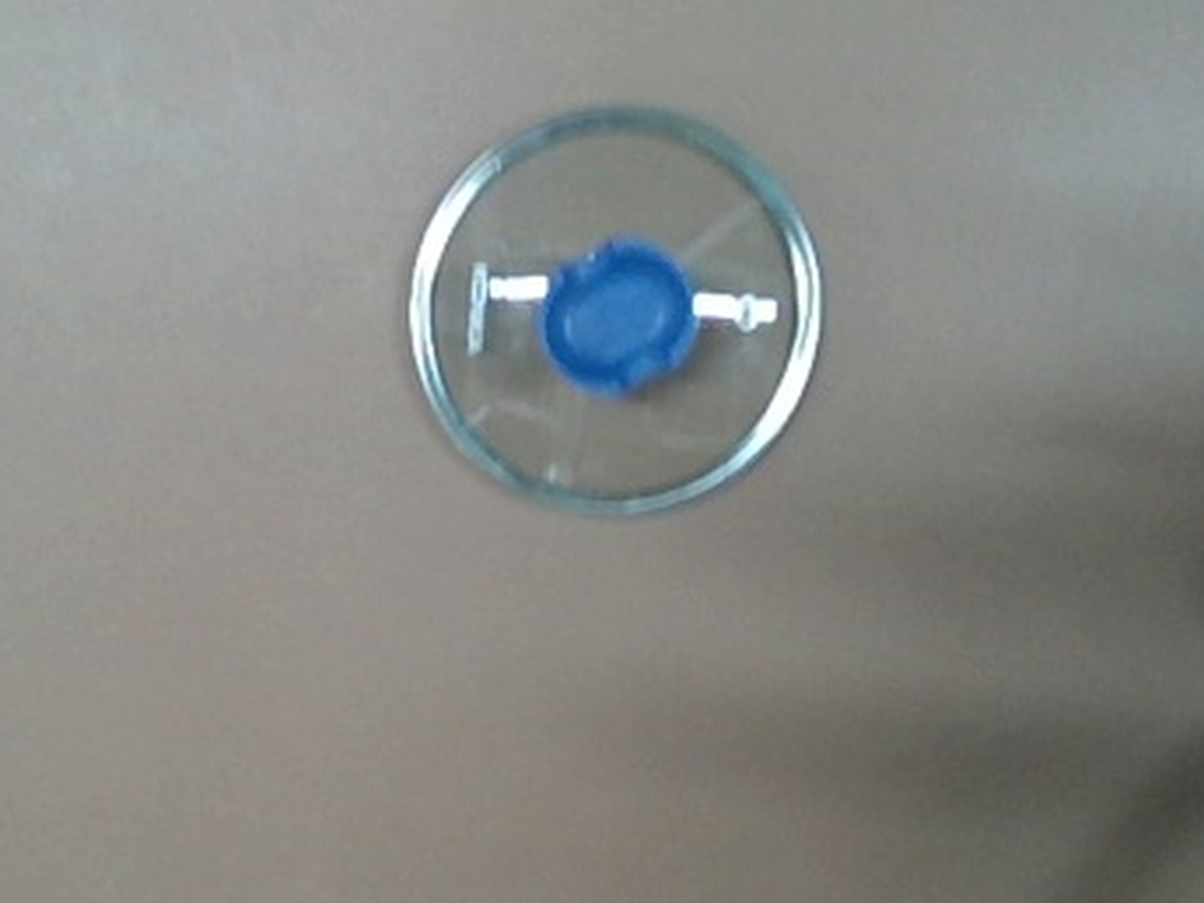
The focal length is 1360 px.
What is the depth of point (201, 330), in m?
0.599
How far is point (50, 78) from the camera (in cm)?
58.4
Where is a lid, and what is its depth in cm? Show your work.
Pixel: (614, 285)
Edges: (411, 311), (817, 311)
Apparent span = 817 − 411 = 406 px
Real span ≈ 17.3 cm
Depth = focal length × real span ÷ apparent span = 1360 × 17.3 ÷ 406 = 58.0 cm
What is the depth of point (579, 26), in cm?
56.5
